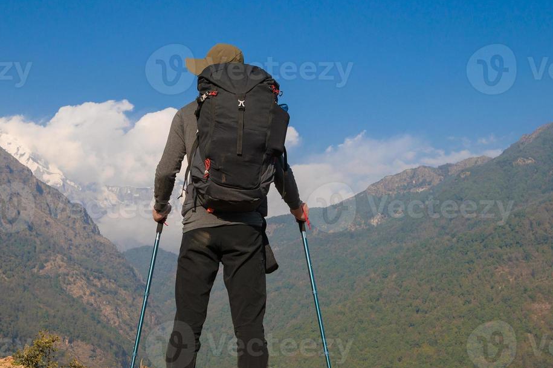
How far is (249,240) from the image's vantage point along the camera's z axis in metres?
5.39

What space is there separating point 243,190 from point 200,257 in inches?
32.0

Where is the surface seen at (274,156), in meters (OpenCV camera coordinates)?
(-0.03, -0.26, 5.37)

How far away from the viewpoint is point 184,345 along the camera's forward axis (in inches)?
207

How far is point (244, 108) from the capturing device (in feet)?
17.0

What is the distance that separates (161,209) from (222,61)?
160cm

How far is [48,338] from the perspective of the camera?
2011 cm

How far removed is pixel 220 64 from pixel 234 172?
117cm

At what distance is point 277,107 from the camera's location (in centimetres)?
540

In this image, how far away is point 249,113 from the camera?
17.0 feet

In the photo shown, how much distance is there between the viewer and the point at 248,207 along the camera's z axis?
521cm

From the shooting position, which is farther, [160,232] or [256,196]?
[160,232]

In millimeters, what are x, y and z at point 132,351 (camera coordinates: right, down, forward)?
(-1638, 1912, 6189)

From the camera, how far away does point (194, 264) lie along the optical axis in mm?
5317

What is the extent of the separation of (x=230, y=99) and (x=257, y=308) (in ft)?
6.57

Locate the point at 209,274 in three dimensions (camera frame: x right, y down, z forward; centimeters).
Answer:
(-65, 87, 538)

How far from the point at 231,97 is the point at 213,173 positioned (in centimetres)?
71

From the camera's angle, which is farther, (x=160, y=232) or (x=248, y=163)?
(x=160, y=232)

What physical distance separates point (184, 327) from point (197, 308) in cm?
23

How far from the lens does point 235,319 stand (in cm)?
549
